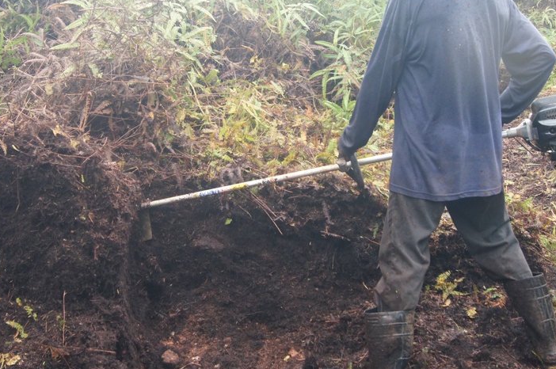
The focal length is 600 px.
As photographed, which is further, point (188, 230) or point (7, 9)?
point (7, 9)

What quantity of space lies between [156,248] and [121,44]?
1.28 metres

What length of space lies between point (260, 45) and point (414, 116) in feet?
7.48

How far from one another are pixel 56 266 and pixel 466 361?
208 cm

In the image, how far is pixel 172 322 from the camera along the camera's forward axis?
3452mm

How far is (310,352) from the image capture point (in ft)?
10.4

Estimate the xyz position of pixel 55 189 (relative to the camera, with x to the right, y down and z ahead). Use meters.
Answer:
(-1.18, 0.03, 3.11)

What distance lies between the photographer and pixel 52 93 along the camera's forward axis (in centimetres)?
350

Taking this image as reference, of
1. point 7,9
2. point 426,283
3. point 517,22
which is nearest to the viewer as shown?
point 517,22

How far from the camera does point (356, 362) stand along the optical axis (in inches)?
119

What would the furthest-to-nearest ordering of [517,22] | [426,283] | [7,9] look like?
[7,9] > [426,283] > [517,22]

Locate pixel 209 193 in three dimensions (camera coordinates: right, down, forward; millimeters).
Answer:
(-384, 51, 3340)

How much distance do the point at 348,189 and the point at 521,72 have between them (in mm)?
1122

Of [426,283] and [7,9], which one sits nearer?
[426,283]

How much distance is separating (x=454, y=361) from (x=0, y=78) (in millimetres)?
3188

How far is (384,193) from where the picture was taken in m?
3.57

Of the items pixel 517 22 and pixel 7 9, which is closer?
pixel 517 22

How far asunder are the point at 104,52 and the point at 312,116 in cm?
150

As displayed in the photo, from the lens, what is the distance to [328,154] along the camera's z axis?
3.74 meters

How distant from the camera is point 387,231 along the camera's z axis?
2772mm

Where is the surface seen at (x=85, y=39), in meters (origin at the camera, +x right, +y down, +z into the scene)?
(-1.19, -0.90, 3.62)

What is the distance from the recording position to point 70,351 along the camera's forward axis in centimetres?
287

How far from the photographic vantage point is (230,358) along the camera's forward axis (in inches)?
125
